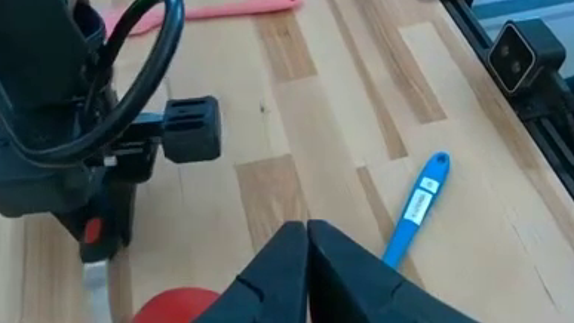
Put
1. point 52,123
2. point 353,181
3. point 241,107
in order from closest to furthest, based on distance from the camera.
point 52,123, point 353,181, point 241,107

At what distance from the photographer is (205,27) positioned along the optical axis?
0.466 metres

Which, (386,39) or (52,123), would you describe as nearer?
(52,123)

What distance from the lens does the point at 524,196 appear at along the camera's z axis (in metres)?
0.356

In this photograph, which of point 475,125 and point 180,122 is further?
point 475,125

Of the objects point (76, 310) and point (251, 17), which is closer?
point (76, 310)

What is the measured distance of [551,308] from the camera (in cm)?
31.1

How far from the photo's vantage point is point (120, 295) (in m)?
0.322

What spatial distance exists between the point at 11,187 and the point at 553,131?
0.377 meters

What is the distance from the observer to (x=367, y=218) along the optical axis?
35.0 centimetres

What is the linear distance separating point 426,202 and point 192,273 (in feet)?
0.559

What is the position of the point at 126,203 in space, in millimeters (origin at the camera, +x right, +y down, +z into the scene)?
(-109, 29, 321)

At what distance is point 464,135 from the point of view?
1.269 ft

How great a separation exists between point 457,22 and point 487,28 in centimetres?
2.7

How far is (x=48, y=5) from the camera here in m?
0.186

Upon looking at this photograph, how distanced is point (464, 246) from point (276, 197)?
136mm

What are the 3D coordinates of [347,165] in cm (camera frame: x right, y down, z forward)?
(4.6, 0.3, 37.5)

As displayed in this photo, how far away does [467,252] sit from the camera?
333mm

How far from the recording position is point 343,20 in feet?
1.525

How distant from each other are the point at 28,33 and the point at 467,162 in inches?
12.18

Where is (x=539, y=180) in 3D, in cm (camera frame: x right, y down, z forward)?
(18.6, 1.4, 36.3)

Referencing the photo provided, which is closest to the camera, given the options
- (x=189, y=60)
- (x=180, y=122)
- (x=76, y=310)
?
(x=180, y=122)
